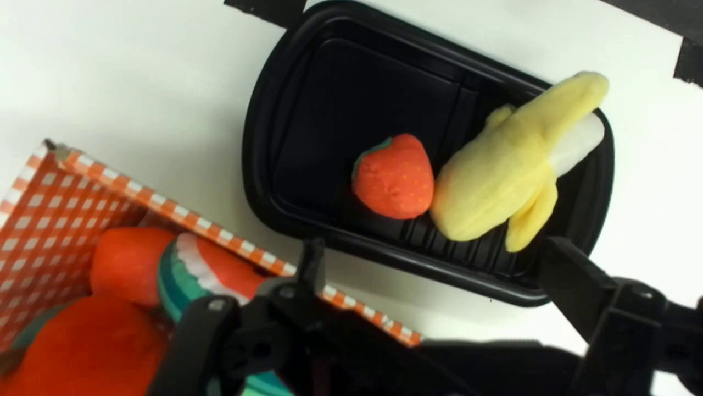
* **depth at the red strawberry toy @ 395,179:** 239mm
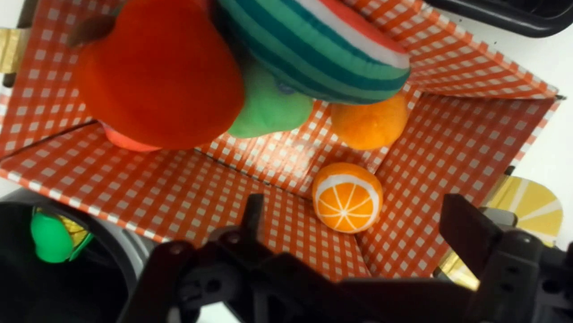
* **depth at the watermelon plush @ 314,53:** 169mm
